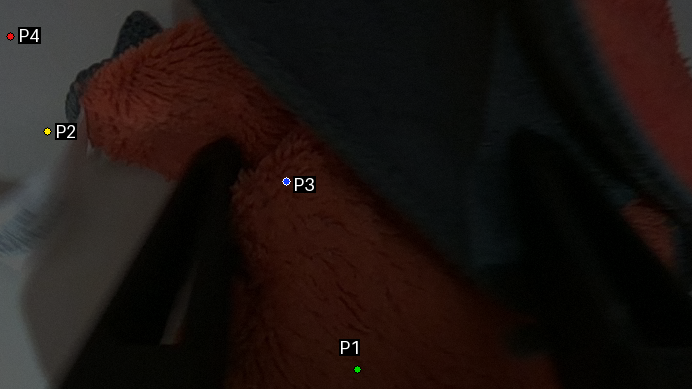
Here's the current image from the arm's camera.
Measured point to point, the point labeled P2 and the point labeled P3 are 7.5 centimeters apart.
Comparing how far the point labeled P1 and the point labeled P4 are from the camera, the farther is the point labeled P4.
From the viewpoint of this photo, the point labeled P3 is 10.8 centimeters away.
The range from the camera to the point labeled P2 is 14.9 centimeters.
